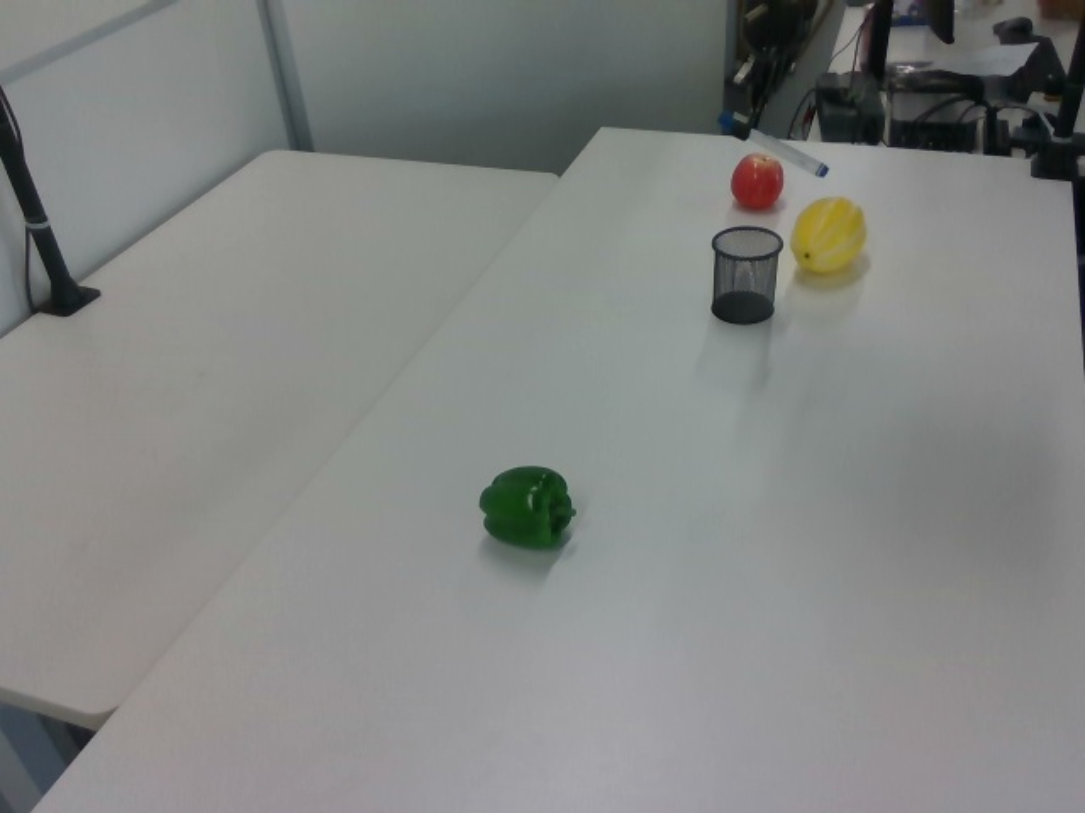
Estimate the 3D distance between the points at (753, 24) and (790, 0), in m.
0.045
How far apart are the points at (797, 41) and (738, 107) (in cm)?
9.5
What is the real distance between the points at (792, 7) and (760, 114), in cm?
14.9
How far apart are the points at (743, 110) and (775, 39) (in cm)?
8.6
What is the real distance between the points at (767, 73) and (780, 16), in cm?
7.4
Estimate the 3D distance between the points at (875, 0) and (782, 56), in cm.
21.1
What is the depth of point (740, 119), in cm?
118.1
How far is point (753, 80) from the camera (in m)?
1.131
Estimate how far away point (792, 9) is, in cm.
106.1
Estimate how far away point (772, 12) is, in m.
1.065
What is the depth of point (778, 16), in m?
1.065
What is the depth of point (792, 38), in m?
1.083
